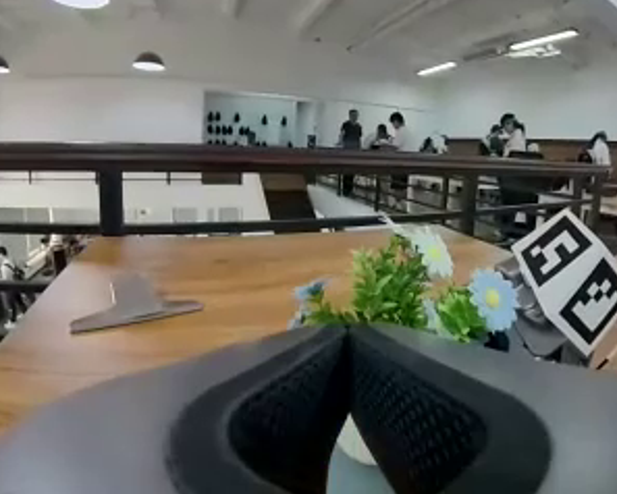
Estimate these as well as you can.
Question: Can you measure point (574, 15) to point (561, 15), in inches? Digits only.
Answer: 8.0

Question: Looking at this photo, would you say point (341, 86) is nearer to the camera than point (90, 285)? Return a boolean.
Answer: false

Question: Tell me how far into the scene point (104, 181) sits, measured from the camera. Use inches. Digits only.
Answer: 30.7

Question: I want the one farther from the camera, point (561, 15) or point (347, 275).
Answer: point (561, 15)

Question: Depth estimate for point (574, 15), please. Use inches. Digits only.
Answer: 111.9

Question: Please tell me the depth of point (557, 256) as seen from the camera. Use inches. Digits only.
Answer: 7.7

